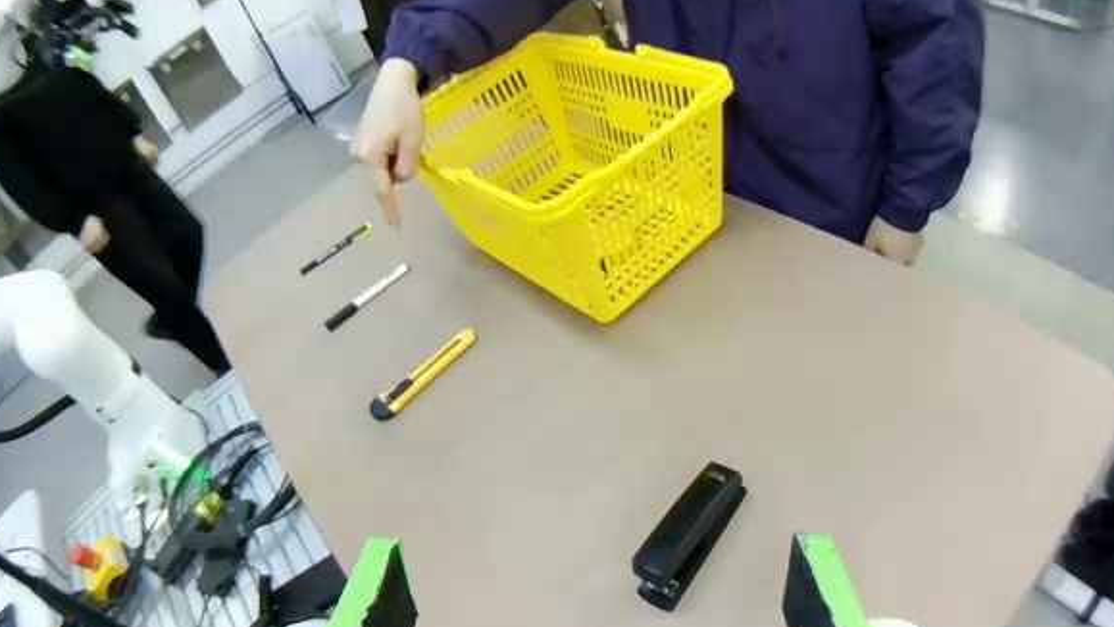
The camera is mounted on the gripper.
If I'm looking through this camera, how far away is the black stapler in cm? 48.7
How long is the black stapler, measured along its longest visible side in cm? 12.1
